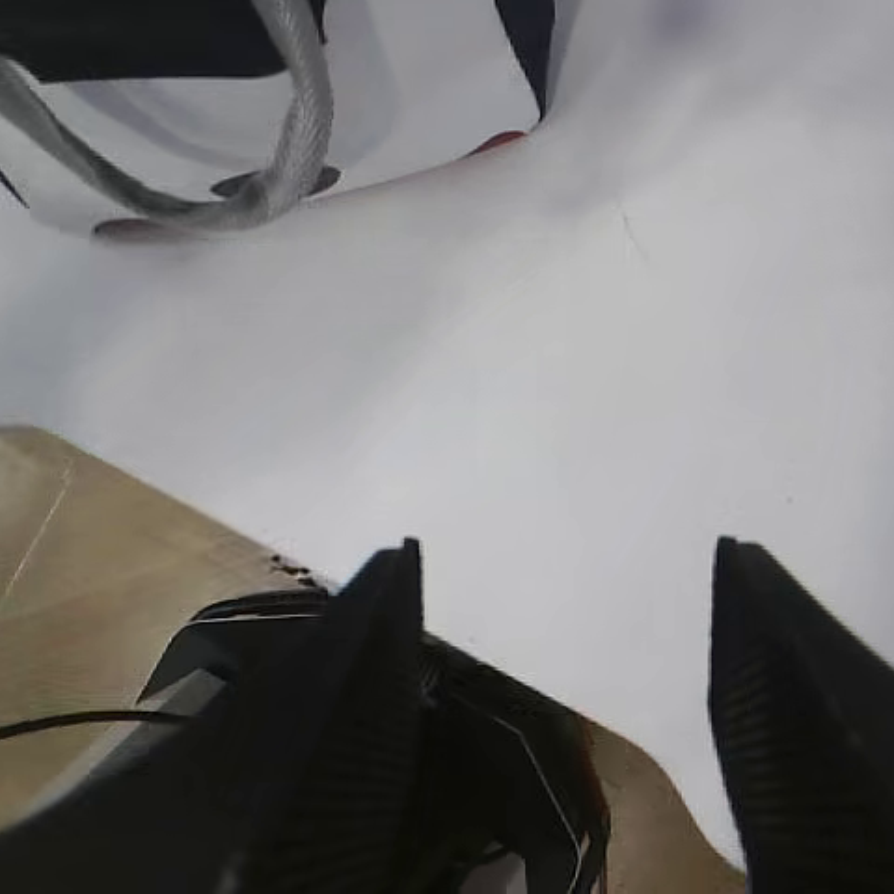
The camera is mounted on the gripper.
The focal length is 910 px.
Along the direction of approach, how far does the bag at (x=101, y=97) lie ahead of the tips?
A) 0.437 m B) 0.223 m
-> B)
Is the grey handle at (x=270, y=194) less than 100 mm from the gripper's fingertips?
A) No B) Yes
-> A)
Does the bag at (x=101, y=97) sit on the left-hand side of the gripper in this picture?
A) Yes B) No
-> A)
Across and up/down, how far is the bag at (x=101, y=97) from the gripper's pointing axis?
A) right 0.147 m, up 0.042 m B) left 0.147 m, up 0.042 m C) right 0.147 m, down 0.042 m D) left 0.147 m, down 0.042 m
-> B)
